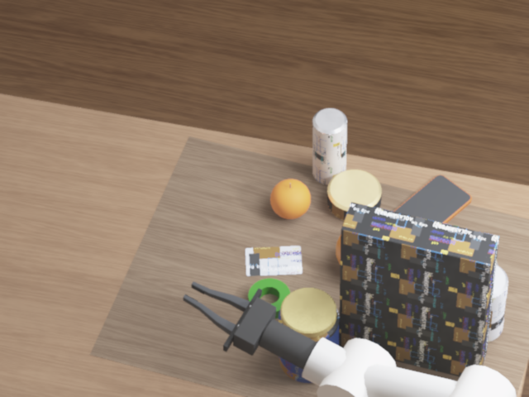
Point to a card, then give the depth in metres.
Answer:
[274, 260], 3.458 metres

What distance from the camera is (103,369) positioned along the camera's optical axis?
334.0 cm

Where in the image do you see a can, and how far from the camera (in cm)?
(329,144), 346.6 cm

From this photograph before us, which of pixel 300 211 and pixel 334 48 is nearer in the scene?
pixel 300 211

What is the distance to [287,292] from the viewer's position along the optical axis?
339.8cm

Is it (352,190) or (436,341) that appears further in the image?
(352,190)

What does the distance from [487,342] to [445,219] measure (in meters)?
0.26

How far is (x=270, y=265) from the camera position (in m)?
3.45

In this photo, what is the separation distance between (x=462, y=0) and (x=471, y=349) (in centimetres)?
169.3

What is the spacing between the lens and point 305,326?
322.1 cm

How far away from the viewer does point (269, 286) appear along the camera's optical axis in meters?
3.40

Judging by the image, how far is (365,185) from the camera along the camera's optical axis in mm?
3504

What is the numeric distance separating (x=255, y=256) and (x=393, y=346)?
287 mm

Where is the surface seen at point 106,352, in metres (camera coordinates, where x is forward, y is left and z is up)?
(3.357, 0.238, -0.232)

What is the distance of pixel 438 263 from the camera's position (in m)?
3.12

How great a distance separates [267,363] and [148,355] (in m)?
0.18

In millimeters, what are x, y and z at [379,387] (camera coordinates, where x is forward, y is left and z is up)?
(3044, -157, -258)

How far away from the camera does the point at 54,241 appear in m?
3.49
